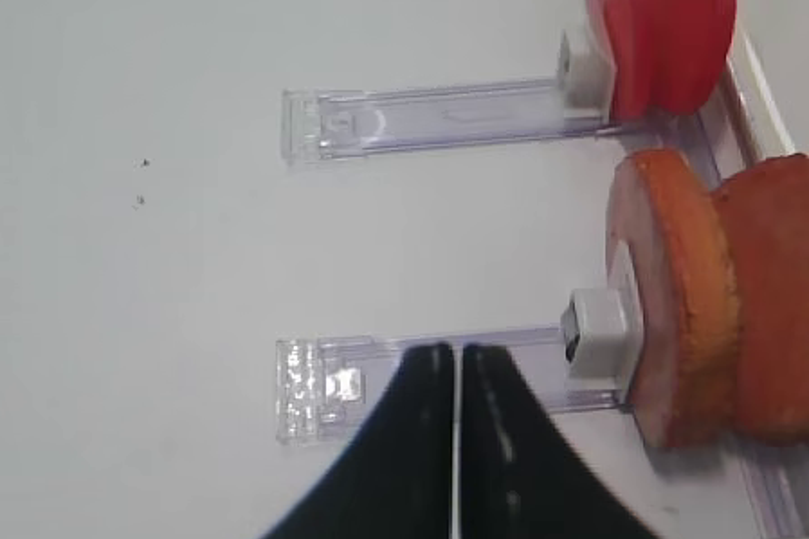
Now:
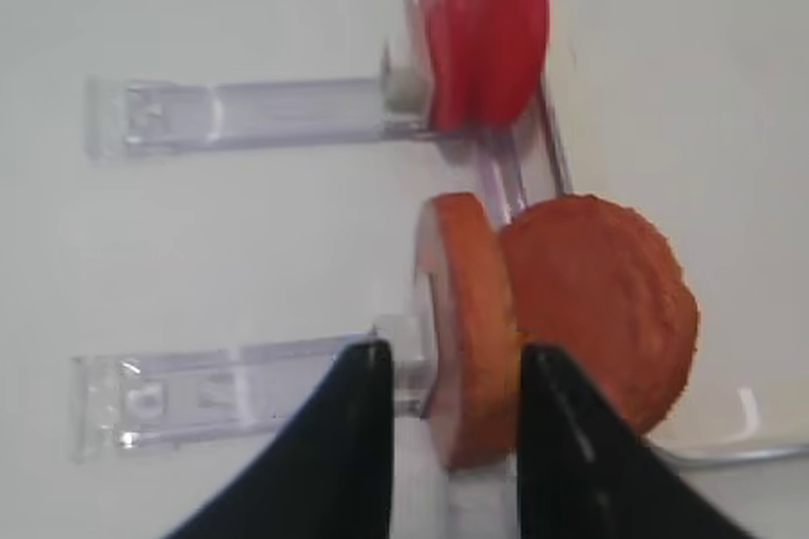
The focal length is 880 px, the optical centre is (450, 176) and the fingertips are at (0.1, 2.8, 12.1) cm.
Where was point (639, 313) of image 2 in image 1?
out of view
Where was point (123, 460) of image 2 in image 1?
[325, 442]
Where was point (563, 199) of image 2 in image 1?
[765, 163]
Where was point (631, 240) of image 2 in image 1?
out of view
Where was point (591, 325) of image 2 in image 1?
out of view
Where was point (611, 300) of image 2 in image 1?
out of view
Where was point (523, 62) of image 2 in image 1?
[710, 37]
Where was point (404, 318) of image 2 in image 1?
[602, 291]
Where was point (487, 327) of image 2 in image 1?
[699, 267]
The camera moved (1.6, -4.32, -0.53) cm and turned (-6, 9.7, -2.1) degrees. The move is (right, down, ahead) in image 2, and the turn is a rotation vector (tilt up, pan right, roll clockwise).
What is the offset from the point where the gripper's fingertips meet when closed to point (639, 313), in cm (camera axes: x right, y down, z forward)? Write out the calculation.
Same point in image 1: out of view, so can't triangulate
Depth by eye ≈ 28.8 cm
Right of the camera = (x − centre x) × depth ÷ focal length = (639 − 450) × 28.8 ÷ 880 = 6.2 cm
Down from the camera = (y − centre y) × depth ÷ focal length = (313 − 176) × 28.8 ÷ 880 = 4.5 cm
Offset = (right, down, depth) − fingertips = (6.2, 4.5, 28.8) − (0.1, 2.8, 12.1) = (6.1, 1.7, 16.7) cm
If I closed now, would that point be between the fingertips? no
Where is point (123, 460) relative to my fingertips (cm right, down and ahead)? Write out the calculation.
Same point in image 1: (325, 442)
Lens distortion: small
Corrected for the turn = (325, 442) rotated by (6, -9.7, 2.1) degrees = (165, 345)
Parallax in y = 345 − 460 = -115 px
Pixels from centre = 345 − 176 = 169 px
Depth = (focal length × move down − pixels from centre × move ahead) ÷ parallax = (880 × (-4.32) − 169 × (-0.53)) ÷ (-115) = (-3801.6 − (-89.57)) ÷ (-115) = -3712.03 ÷ (-115) = 32.3 cm
Right of the camera ≈ -11.9 cm
Down from the camera ≈ 10.3 cm
Offset = (right, down, depth) − fingertips = (-11.9, 10.3, 32.3) − (0.1, 2.8, 12.1) = (-12.0, 7.5, 20.2) cm
If I closed now, would that point be between the fingertips? no
